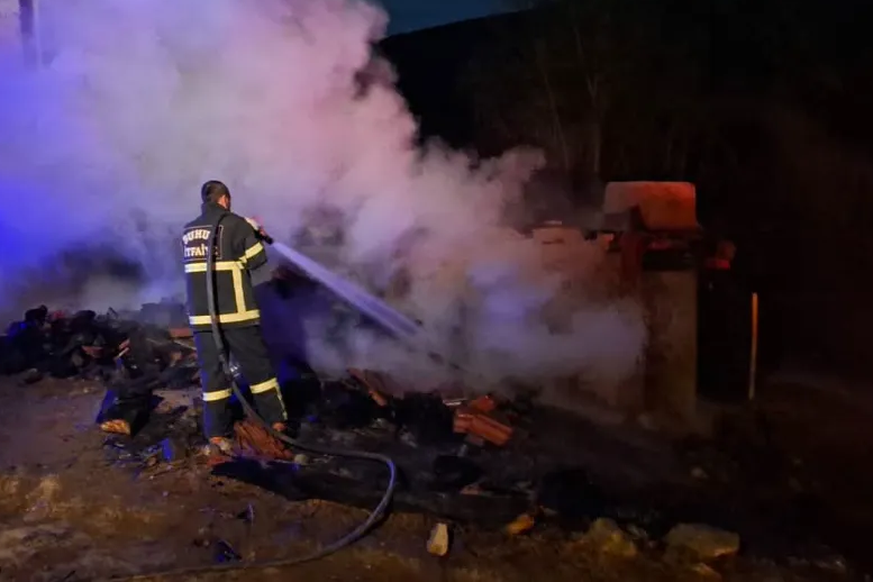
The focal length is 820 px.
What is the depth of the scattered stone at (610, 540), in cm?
443.4
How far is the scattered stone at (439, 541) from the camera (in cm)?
443.4
